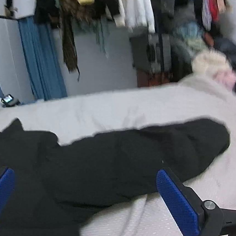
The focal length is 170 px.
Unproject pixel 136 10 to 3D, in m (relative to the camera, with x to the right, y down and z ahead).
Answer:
(0.181, -0.829, 1.131)

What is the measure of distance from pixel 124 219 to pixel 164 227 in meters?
0.077

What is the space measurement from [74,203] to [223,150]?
1.239 ft

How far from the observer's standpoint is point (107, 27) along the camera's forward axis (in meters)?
1.480

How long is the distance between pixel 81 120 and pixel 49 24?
67.42 inches

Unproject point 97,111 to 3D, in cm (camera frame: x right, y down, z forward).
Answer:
(-8.1, -2.7, 67.5)

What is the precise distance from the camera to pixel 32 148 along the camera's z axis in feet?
1.244

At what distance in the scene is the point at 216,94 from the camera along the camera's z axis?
0.699m

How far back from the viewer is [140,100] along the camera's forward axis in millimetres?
722

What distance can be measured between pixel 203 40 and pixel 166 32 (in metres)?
0.431

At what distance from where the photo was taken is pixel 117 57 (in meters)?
2.144

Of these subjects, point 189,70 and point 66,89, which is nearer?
point 189,70

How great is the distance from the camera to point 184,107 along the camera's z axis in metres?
0.635

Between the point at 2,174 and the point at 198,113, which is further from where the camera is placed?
the point at 198,113

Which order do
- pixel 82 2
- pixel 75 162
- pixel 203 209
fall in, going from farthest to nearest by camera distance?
1. pixel 82 2
2. pixel 75 162
3. pixel 203 209

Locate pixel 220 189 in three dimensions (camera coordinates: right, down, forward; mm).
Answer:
(236, 151, 302)

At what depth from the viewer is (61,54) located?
1984mm

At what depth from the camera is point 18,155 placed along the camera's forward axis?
0.363 meters

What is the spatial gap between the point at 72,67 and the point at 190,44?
4.087 ft

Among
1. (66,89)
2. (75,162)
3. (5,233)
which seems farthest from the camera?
(66,89)

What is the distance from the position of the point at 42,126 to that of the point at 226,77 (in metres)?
1.490

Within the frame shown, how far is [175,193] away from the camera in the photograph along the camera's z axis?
0.292ft

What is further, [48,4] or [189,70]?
[189,70]
